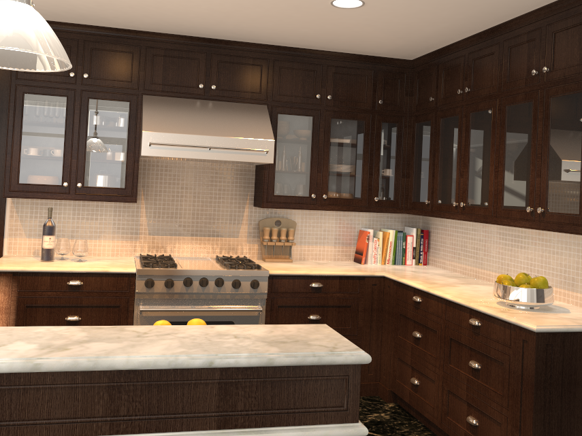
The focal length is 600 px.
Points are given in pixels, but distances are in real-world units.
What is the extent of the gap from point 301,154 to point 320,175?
22 cm

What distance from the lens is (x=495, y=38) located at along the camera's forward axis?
379cm

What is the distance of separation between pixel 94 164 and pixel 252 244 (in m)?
1.40

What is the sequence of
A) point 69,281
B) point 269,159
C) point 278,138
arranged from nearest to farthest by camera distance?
point 69,281 < point 269,159 < point 278,138

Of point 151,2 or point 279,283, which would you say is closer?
point 151,2

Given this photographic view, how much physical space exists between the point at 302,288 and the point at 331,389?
2.81 metres

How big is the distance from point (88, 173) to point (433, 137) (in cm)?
255

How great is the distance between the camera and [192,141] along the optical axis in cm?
411

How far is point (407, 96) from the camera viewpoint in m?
4.86

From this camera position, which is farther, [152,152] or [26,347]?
[152,152]

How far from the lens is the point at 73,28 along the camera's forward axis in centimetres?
412

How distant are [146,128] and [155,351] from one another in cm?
281

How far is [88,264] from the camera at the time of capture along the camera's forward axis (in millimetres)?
4130

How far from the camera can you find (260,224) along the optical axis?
4829 mm

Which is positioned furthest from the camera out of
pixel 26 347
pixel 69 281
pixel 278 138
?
pixel 278 138

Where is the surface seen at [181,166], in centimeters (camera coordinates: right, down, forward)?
(-86, -41, 469)

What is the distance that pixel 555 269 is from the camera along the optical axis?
3.70 m

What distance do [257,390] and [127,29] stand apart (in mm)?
3398

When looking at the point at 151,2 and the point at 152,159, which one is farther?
the point at 152,159

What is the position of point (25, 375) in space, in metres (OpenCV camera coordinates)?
(-0.60, 0.35, 1.37)

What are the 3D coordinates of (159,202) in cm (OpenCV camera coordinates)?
(-102, -12, 466)

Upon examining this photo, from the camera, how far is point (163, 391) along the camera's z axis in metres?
1.46

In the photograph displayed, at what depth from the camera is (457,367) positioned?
143 inches
